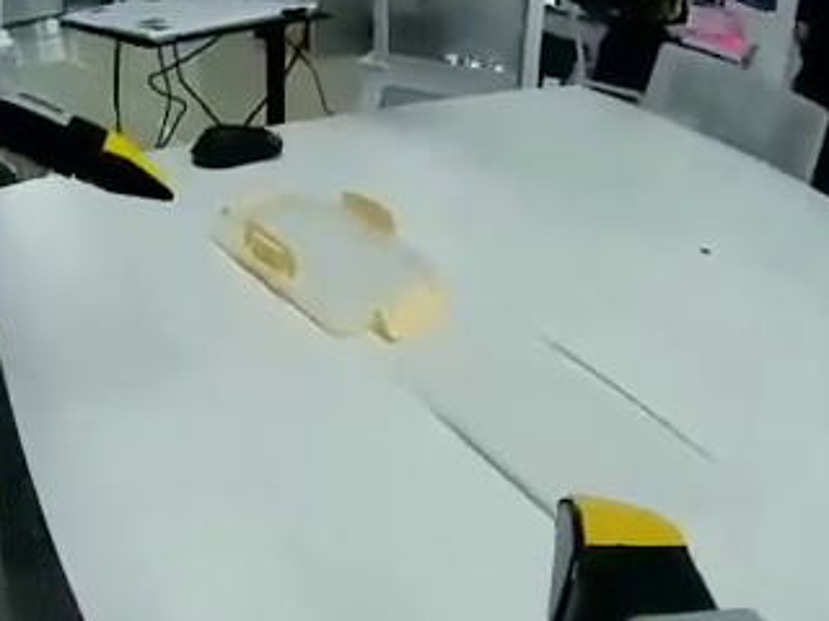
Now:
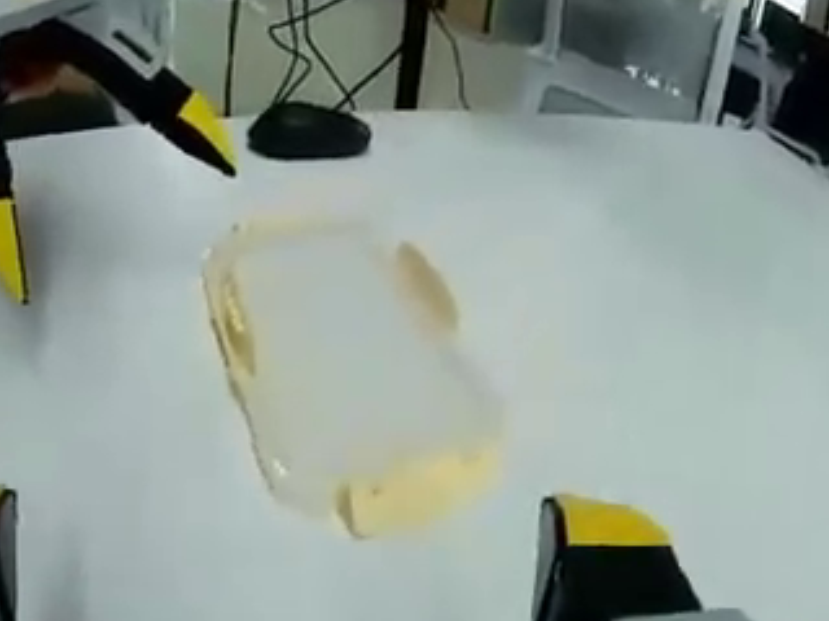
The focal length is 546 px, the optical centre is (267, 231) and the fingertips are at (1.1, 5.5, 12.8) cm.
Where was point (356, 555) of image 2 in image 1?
[396, 350]
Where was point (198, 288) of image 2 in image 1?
[216, 251]
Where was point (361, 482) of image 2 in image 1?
[384, 309]
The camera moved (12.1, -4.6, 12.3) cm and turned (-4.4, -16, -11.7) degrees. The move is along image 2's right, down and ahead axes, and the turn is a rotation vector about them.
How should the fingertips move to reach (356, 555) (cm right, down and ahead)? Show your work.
Match in image 1: (396, 350)
Lens distortion: too large to triangulate
Depth by eye ≈ 17.5 cm
Right of the camera ≈ 3.3 cm
Down from the camera ≈ 12.0 cm
From the fingertips = (right, down, depth) - fingertips = (3.3, 12.0, 17.5) - (1.1, 5.5, 12.8) = (2.2, 6.5, 4.7) cm
Between the fingers? no
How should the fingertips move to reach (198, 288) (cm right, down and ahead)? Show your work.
Match in image 1: (216, 251)
Lens distortion: small
Without the rotation = (216, 251) rotated by (4.4, 16, 11.7) degrees = (370, 214)
Shift in x = 370 - 198 = 172 px
Pixels from centre = 370 - 267 = 103 px
Depth = (focal length * move right - pixels from centre * move ahead) / shift = (546 * 12.1 - 103 * 12.3) / 172 = (6606.6 - 1266.9) / 172 = 5339.7 / 172 = 31.0 cm
Right of the camera = (x - centre x) * depth / focal length = (198 - 267) * 31.0 / 546 = -3.9 cm
Down from the camera = (y - centre y) * depth / focal length = (288 - 231) * 31.0 / 546 = 3.2 cm
From the fingertips = (right, down, depth) - fingertips = (-3.9, 3.2, 31.0) - (1.1, 5.5, 12.8) = (-5.0, -2.3, 18.2) cm
Between the fingers? no
